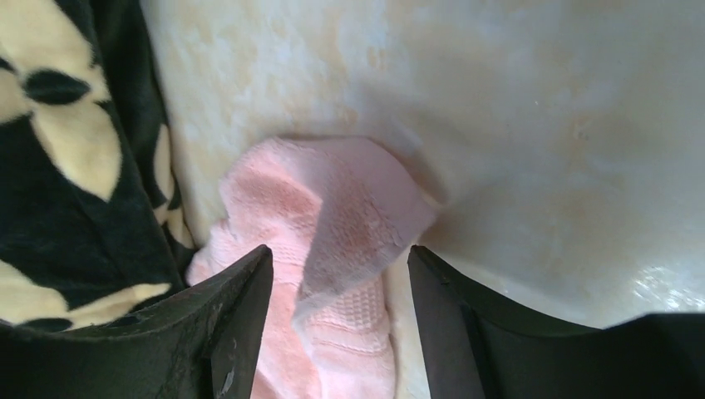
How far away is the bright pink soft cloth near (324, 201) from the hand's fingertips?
About 2.2 cm
